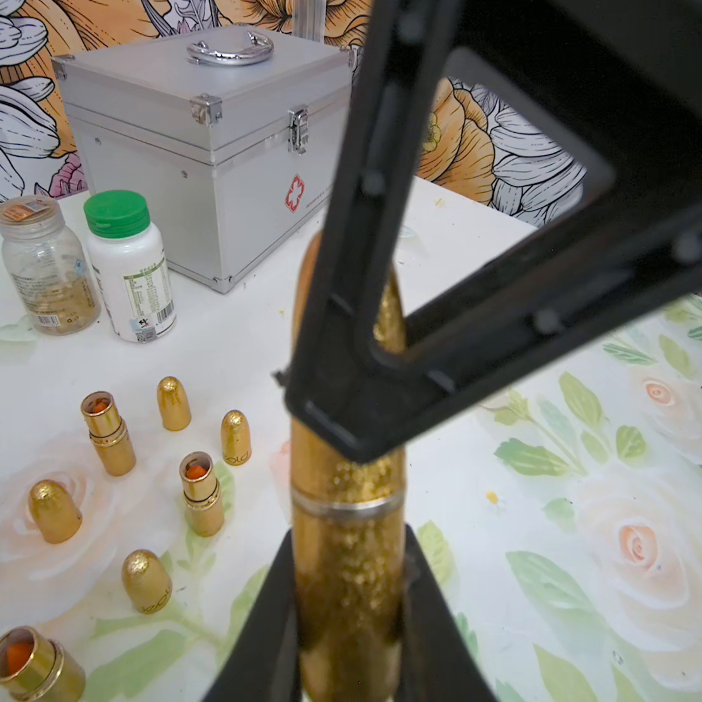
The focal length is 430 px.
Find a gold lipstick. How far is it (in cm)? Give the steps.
Pixel: (337, 595)
Opposite edges: (294, 560), (403, 560)
Size in pixels = 403 − 294 = 109 px
Real size ≈ 1.8 cm
Depth = focal length × real size / size in pixels = 430 × 1.8 / 109 = 7.1 cm
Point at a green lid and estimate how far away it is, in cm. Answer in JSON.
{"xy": [115, 209], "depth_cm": 29.7}
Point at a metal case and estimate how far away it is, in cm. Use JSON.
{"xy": [208, 118], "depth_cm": 31.0}
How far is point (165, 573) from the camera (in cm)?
22.4
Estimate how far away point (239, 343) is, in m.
0.367
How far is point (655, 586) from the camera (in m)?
0.264
